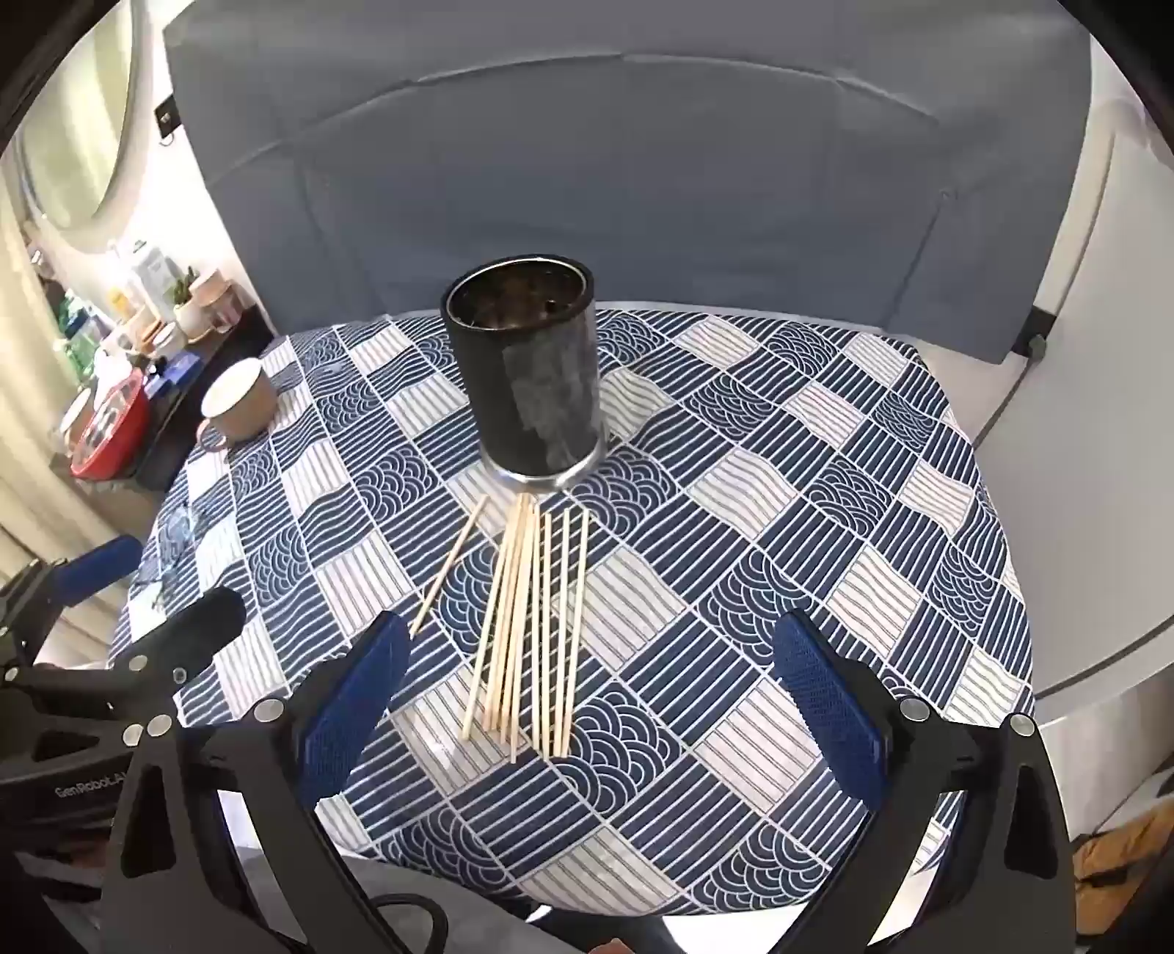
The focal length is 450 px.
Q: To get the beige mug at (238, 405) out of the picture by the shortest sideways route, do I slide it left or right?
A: left
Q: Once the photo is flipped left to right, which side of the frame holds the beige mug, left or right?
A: right
